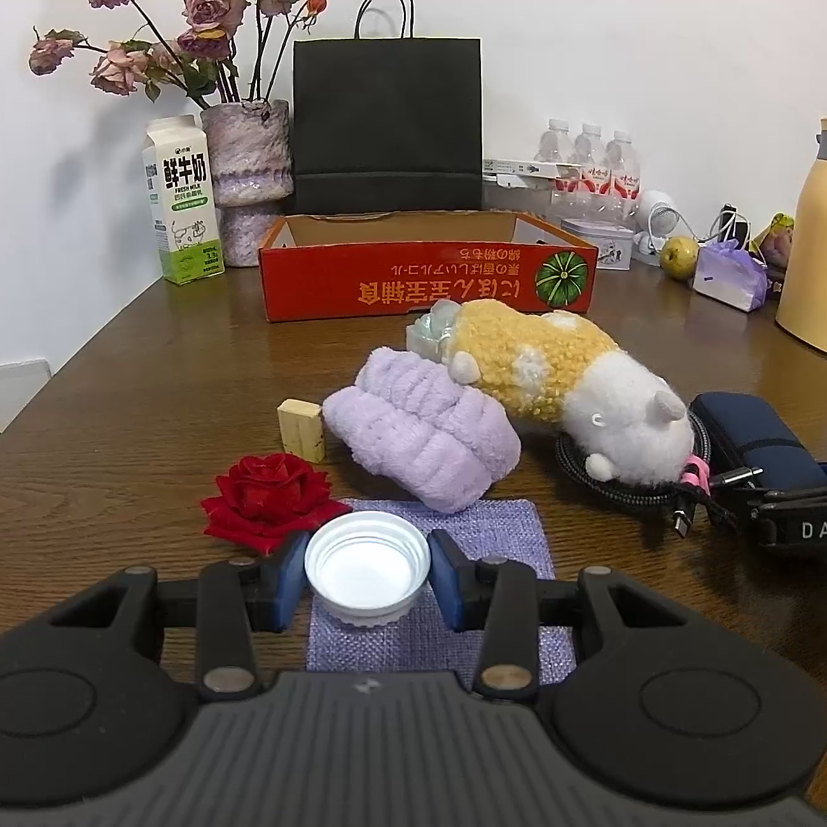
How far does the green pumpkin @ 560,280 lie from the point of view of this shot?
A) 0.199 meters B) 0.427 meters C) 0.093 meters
B)
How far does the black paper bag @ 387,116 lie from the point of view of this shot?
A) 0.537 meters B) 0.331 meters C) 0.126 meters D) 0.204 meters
A)
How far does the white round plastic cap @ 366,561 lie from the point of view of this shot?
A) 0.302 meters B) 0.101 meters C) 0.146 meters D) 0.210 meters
C)
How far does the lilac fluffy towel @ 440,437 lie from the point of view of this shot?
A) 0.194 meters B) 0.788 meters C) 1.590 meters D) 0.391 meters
A)
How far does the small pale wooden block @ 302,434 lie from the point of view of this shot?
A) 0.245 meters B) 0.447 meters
A)
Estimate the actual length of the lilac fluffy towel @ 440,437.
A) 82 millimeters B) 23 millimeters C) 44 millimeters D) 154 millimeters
A)
